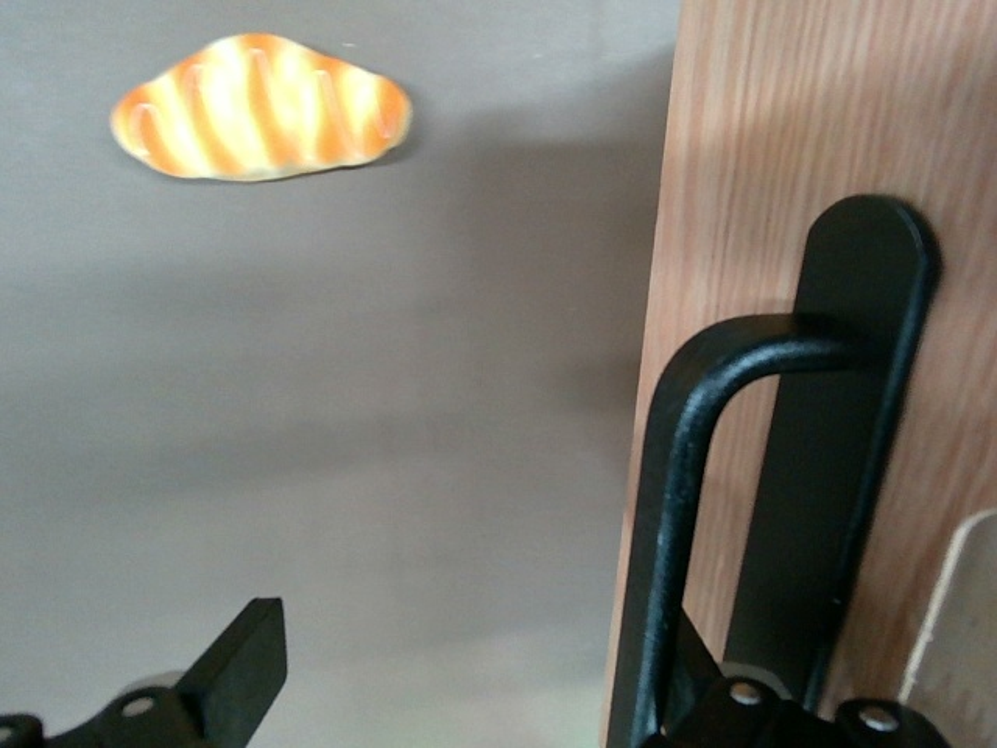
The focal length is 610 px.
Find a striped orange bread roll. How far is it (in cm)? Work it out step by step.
Location: (260, 106)
Opposite edges: (116, 107), (412, 107)
Apparent span = 412 - 116 = 296 px
Actual span ≈ 13.5 cm
Distance = focal length * actual span / apparent span = 610 * 13.5 / 296 = 27.8 cm
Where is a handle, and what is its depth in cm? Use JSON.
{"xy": [686, 468], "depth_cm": 11.0}
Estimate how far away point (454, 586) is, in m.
0.430
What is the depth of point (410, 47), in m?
0.307
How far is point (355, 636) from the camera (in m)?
0.434
